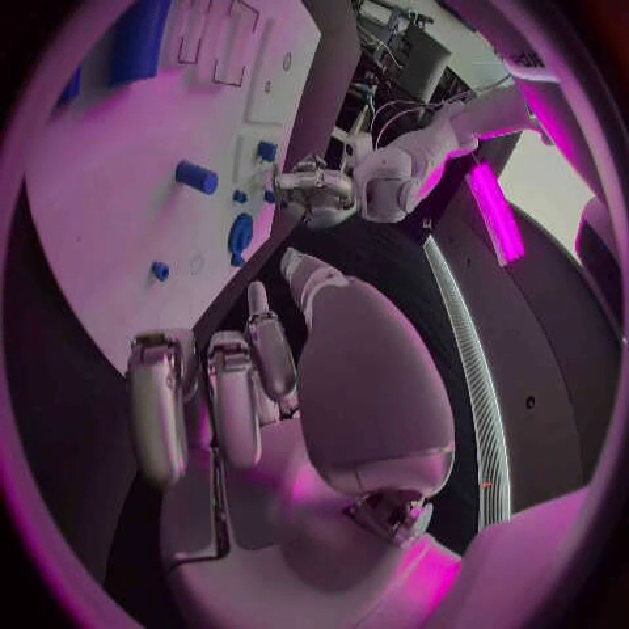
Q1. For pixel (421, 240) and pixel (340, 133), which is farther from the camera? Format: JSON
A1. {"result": "pixel (421, 240)"}

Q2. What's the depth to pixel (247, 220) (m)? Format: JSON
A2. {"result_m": 0.27}

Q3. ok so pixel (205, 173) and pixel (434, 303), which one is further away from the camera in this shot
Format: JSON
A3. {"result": "pixel (434, 303)"}

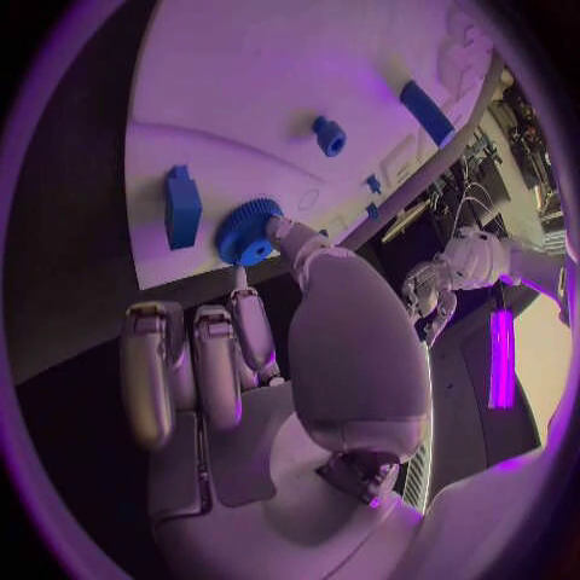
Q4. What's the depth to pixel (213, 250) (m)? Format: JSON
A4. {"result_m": 0.13}

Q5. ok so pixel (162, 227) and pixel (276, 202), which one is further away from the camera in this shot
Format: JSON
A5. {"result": "pixel (276, 202)"}

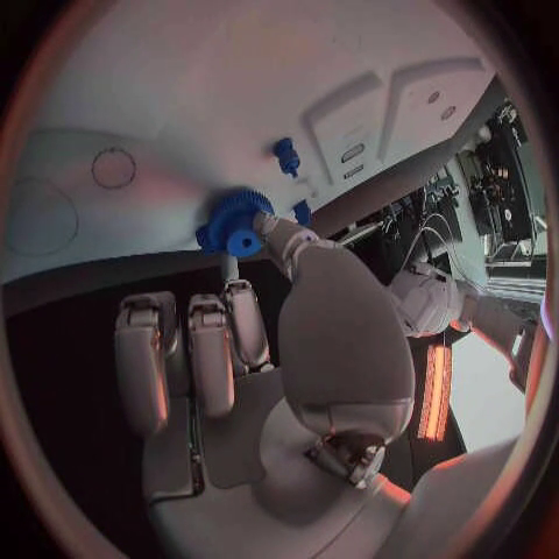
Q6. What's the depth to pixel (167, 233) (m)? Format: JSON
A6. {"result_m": 0.12}

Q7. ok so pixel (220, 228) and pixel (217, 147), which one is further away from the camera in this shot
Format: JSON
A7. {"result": "pixel (220, 228)"}

